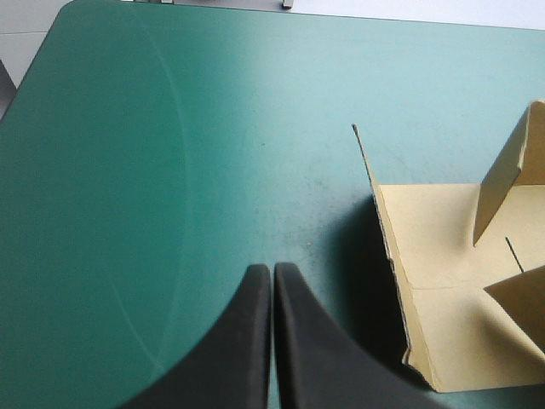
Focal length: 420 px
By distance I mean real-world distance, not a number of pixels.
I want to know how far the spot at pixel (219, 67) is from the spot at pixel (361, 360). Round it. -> 0.49 meters.
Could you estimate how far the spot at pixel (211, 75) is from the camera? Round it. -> 0.51 meters.
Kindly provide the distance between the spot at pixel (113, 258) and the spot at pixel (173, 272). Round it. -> 0.05 meters.
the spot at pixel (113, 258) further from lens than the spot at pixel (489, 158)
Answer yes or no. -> No.
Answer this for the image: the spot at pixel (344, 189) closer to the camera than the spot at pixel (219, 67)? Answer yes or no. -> Yes.
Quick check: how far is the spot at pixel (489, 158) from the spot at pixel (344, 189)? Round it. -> 0.17 meters.
